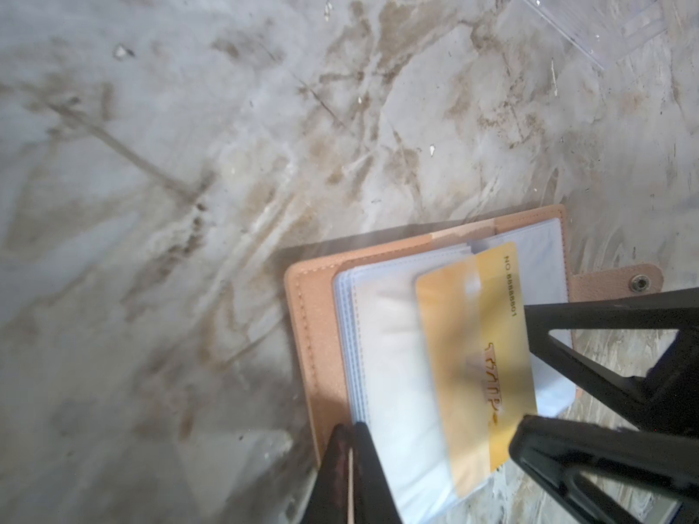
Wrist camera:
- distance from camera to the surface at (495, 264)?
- 119 millimeters
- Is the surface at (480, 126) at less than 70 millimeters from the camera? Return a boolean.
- false
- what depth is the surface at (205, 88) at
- 82 millimeters
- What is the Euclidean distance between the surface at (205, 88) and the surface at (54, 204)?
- 45 millimeters
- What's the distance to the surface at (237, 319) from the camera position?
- 85 millimeters
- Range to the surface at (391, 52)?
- 115 millimeters
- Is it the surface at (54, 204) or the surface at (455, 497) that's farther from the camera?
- the surface at (455, 497)
